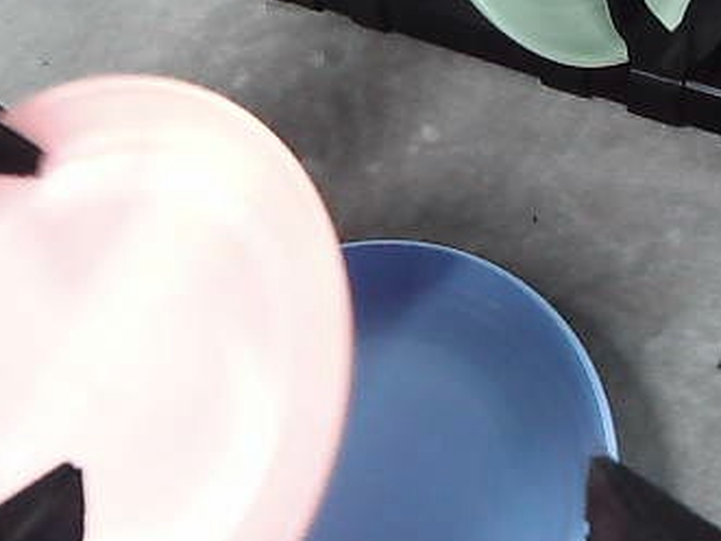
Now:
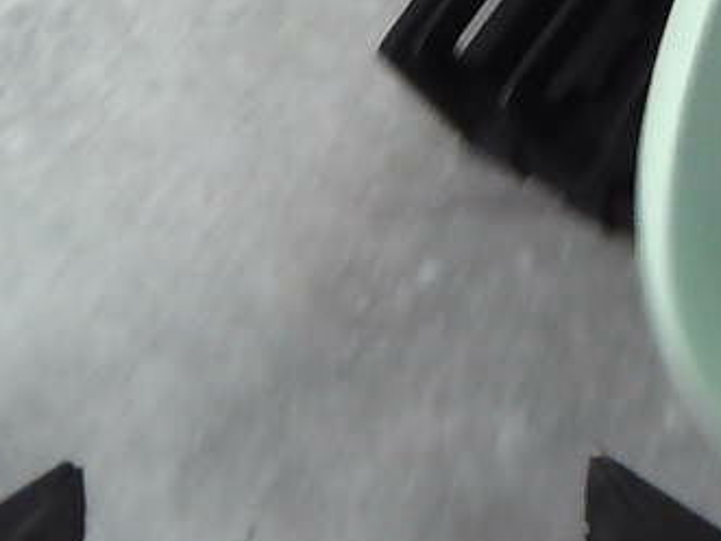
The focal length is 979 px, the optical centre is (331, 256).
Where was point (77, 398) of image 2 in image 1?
out of view
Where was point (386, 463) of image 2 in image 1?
hidden
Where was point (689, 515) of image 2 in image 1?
on the gripper
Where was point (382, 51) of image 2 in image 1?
out of view
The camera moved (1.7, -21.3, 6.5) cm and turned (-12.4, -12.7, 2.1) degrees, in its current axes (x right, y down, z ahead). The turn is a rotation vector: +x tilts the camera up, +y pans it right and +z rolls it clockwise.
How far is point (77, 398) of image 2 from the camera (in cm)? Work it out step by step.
Same point in image 1: out of view, so can't triangulate
Estimated depth ≈ 52.7 cm
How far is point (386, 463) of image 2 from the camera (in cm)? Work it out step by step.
Same point in image 1: hidden, so can't triangulate
Estimated depth ≈ 40.7 cm
